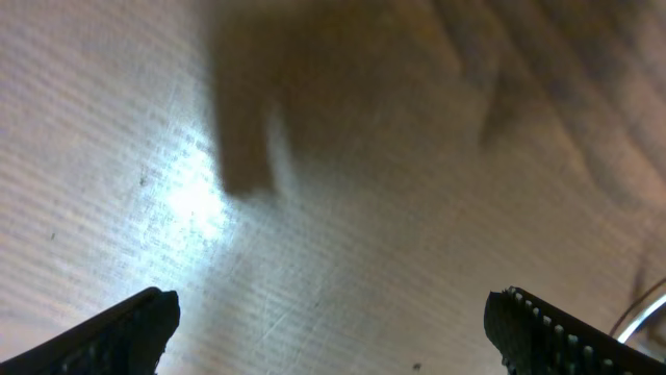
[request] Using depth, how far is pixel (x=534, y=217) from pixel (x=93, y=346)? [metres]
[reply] I'd say 0.154 m.
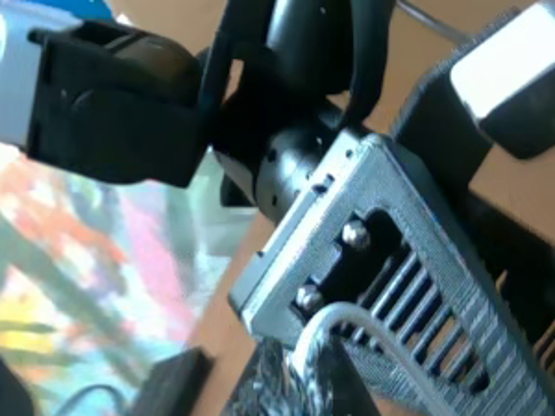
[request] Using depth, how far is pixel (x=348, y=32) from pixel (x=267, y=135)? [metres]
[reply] I'd say 0.054 m.
